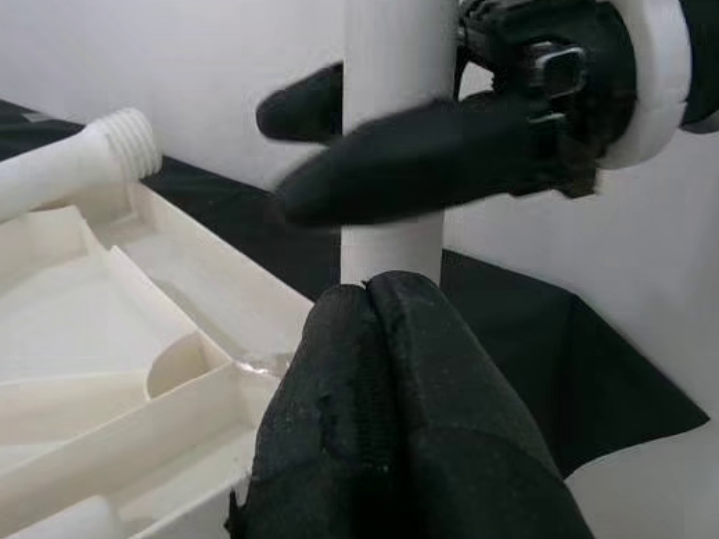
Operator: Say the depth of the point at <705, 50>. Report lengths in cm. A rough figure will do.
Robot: 16
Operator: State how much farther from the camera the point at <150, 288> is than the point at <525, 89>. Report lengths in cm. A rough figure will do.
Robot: 17
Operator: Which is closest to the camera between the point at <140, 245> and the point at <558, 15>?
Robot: point at <558, 15>
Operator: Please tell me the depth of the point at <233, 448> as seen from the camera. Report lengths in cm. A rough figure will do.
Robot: 24
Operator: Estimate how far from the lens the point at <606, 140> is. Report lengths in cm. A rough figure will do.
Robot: 16
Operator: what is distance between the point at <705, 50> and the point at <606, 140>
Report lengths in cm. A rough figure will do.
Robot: 4
